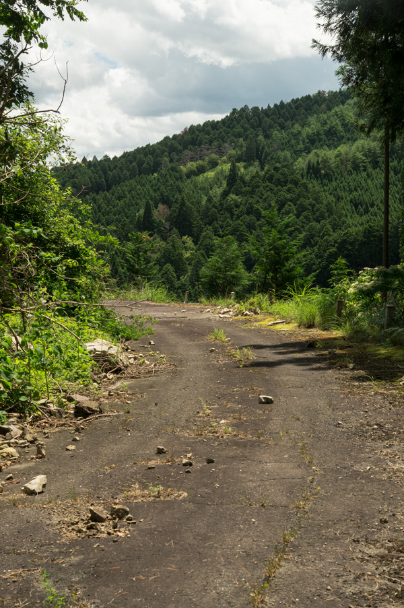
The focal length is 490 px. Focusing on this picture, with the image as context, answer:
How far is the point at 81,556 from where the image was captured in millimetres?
2740

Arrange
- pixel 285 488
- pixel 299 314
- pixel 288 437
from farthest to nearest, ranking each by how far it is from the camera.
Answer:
pixel 299 314, pixel 288 437, pixel 285 488

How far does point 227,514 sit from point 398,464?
5.62ft

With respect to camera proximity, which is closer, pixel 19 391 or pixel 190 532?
pixel 190 532

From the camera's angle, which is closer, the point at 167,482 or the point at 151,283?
the point at 167,482

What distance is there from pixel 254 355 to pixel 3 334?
5499 millimetres

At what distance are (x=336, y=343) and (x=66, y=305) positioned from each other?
587 cm

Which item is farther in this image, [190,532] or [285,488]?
[285,488]

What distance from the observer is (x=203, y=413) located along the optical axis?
598cm

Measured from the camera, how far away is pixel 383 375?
7641 millimetres

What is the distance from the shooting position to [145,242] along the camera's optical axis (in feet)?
136

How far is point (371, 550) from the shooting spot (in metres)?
2.75

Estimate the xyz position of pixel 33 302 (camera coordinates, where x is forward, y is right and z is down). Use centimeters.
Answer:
(543, -187, -1)

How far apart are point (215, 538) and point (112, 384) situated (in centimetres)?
504

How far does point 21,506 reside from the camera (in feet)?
11.4

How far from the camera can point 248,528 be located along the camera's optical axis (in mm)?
3012

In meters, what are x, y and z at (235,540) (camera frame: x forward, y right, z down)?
(2.87, 0.19, 1.38)

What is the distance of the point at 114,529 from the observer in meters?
3.04

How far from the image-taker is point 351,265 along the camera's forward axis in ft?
211

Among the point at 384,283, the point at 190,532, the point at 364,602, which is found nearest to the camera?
the point at 364,602

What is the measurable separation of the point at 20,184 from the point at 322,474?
848 centimetres

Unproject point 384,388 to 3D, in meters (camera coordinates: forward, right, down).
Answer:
(6.93, 2.57, 1.19)

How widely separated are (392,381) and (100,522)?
17.6 ft
